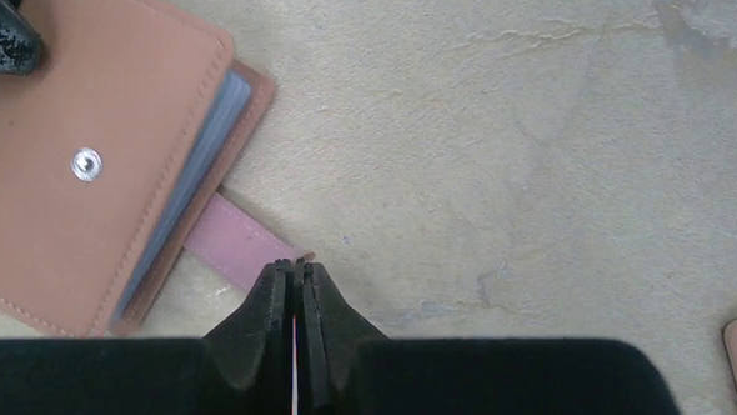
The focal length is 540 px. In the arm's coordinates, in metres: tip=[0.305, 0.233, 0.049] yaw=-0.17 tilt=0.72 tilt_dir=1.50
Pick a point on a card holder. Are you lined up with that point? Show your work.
Card holder: pixel (41, 236)
Spot straight below the gripper: (307, 222)
Gap right in the picture ≈ -0.078 m
Gap up in the picture ≈ 0.001 m
Picture right, in the arm's axes = (cos(yaw), sin(yaw)) = (cos(-0.17), sin(-0.17)) = (0.986, -0.169)
Picture up, in the arm's axes = (-sin(yaw), cos(yaw)) = (0.169, 0.986)
Move = gap right × picture right + gap up × picture up = -0.078 × (0.986, -0.169) + 0.001 × (0.169, 0.986) = (-0.077, 0.014) m
Goal = tip + move = (0.305, 0.233) + (-0.077, 0.014) = (0.228, 0.247) m
Distance to move = √((-0.077)² + 0.014²) = 0.078 m
Lined up (within 0.02 m)? 0.078 ≥ 0.02, so no
